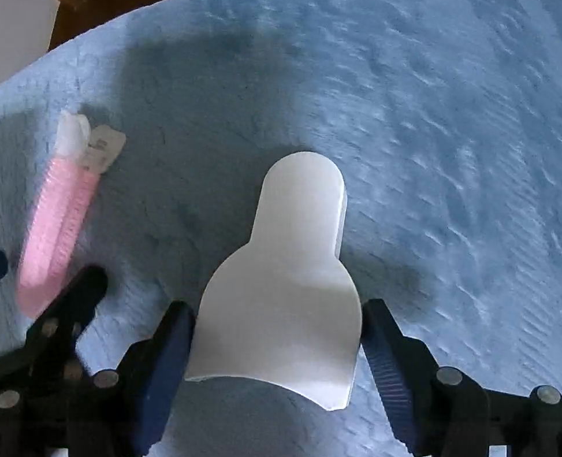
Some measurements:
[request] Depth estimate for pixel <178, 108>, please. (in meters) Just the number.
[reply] 0.147
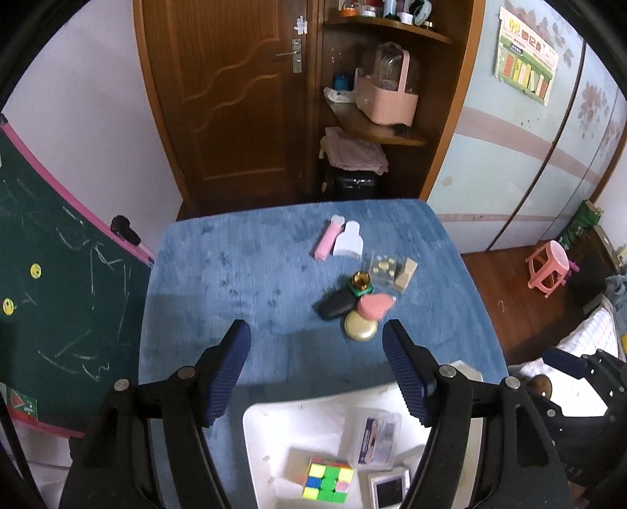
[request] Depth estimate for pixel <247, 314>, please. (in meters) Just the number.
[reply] 0.375
